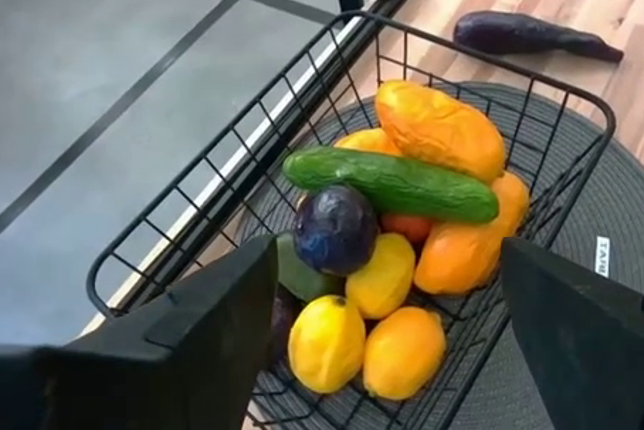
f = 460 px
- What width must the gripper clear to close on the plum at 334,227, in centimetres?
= 5.4
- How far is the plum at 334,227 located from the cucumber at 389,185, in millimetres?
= 55
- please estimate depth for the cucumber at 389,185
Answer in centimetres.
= 33.1
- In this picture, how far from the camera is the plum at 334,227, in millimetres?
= 304
